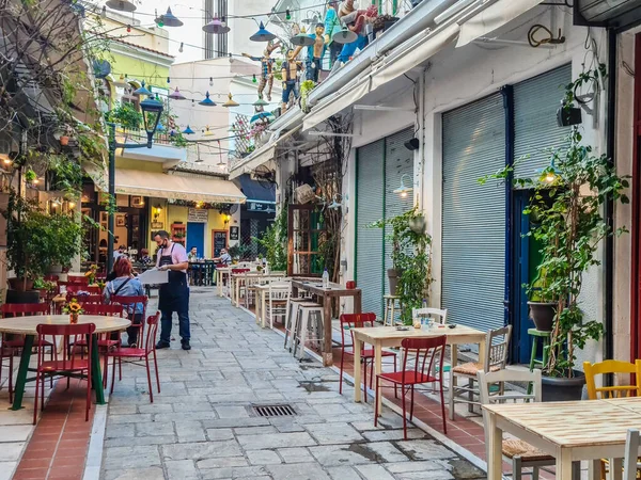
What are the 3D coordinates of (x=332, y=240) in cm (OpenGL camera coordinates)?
(27, -1, -1359)

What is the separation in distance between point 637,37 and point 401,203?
526cm

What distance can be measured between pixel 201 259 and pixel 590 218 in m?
17.8

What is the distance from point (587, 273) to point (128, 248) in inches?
766

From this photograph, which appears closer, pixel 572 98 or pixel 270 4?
pixel 572 98

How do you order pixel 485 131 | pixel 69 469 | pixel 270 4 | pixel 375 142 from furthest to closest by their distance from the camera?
1. pixel 270 4
2. pixel 375 142
3. pixel 485 131
4. pixel 69 469

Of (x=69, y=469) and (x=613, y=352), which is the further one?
(x=613, y=352)

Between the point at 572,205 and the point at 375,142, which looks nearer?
the point at 572,205

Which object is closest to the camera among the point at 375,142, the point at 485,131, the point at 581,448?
the point at 581,448

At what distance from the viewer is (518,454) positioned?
3.49m

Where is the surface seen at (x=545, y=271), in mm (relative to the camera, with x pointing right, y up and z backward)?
(2026, -284, -5570)

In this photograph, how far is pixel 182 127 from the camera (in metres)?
25.6

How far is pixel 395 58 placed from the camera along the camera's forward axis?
684cm

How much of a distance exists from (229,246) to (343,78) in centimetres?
1586

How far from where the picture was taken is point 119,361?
22.2 ft

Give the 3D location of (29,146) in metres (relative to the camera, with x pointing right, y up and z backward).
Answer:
(-4.52, 1.45, -9.60)

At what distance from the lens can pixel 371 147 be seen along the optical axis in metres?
11.8

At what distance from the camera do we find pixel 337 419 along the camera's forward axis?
5.66m

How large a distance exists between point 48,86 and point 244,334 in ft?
16.6

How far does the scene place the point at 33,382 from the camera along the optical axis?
6.85 meters

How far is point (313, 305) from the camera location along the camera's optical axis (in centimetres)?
867

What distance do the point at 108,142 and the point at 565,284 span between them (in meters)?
10.6

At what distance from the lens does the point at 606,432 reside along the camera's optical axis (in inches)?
113
